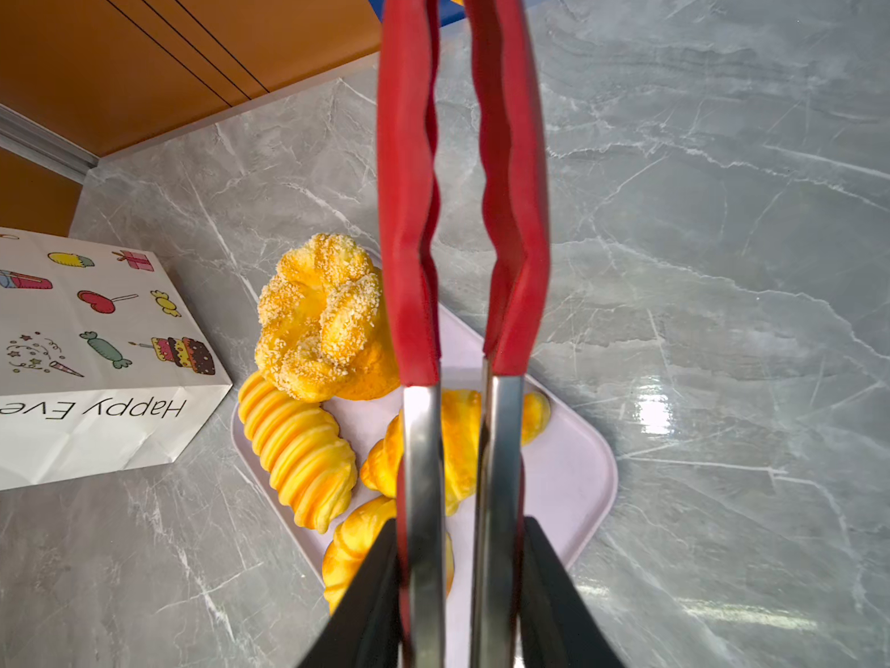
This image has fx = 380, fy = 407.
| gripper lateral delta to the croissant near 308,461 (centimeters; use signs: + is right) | -12.1 |
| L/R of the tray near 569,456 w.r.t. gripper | right |
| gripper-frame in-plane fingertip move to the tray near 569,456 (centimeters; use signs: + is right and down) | (7.5, 11.3) |
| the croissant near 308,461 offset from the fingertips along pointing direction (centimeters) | 15.7 |
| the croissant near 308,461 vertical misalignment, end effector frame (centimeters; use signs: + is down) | 13.7 |
